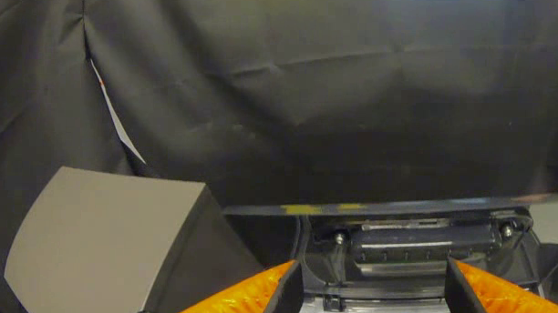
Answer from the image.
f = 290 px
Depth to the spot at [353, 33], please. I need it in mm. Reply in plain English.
In camera coordinates, the spot at [353, 33] has a depth of 632 mm.
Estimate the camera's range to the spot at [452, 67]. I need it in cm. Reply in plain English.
The distance from the camera to the spot at [452, 67] is 58.9 cm.
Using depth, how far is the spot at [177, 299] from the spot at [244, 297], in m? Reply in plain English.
A straight line from the spot at [177, 299] to the spot at [244, 297] would be 0.161 m long.
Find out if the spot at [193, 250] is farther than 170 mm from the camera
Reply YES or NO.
YES
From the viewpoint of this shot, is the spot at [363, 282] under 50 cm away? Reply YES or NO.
YES
